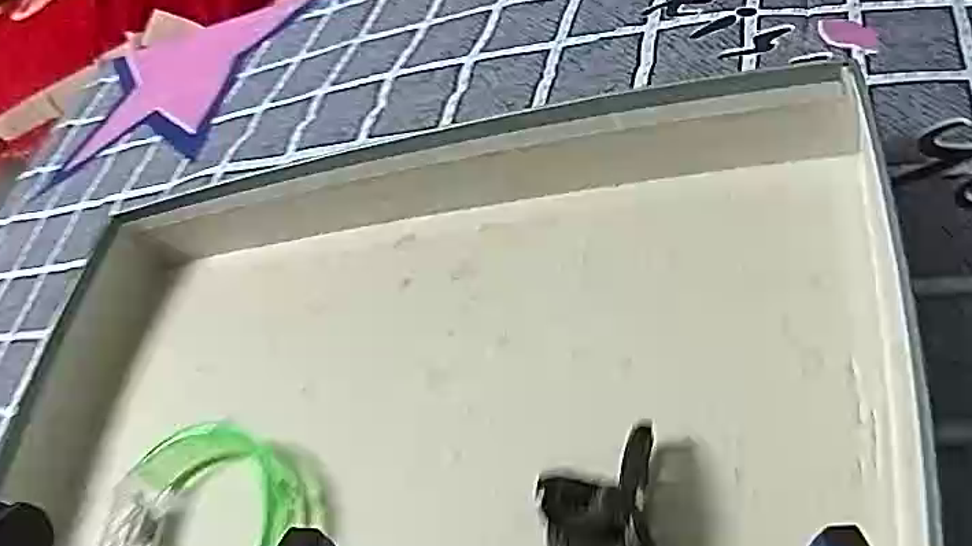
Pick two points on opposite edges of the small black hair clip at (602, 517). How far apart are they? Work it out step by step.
Actual size ≈ 2.5 cm
Edges: (544, 523), (648, 513)
Size in pixels = √((648 − 544)² + (523 − 513)²) = 104 px
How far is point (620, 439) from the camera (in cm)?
21.4
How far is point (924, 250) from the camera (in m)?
0.22
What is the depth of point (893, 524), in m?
0.18
